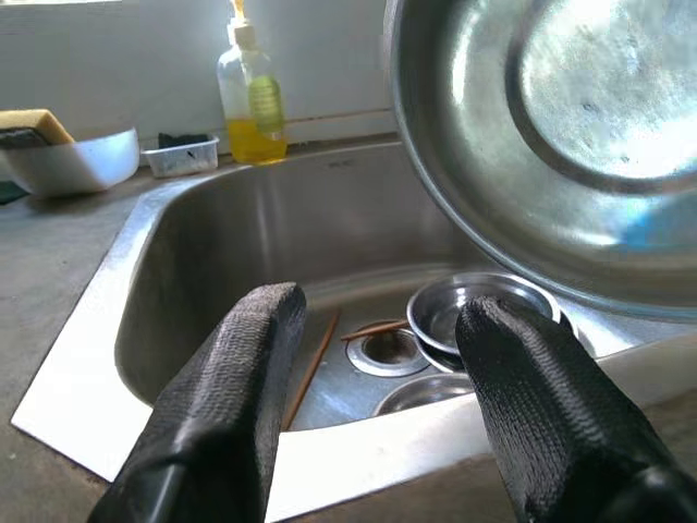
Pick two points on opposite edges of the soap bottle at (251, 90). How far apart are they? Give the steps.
Physical size ≈ 6.8 cm
Opposite edges: (222, 96), (277, 85)
Apparent size = √((277 − 222)² + (96 − 85)²) = 56 px
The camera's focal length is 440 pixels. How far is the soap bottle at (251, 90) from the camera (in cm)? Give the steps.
Distance from the camera = focal length × physical size / apparent size = 440 × 6.8 / 56 = 53.4 cm
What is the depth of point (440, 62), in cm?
17.6
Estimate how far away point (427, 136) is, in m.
0.18
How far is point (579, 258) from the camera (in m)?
0.16
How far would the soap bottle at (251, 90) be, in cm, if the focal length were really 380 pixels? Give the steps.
Distance from the camera = focal length × physical size / apparent size = 380 × 6.8 / 56 = 46.1 cm
